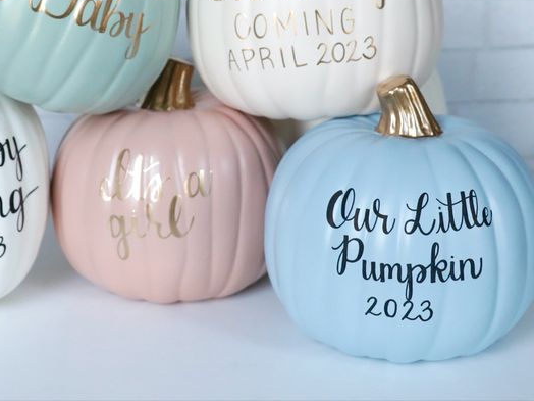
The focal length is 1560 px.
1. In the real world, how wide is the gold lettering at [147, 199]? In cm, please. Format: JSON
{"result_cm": 7.5}
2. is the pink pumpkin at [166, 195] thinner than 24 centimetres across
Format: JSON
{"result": true}
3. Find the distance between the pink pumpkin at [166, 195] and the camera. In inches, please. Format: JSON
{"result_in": 42.9}
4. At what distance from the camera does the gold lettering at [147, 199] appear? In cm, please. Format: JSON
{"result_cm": 109.2}
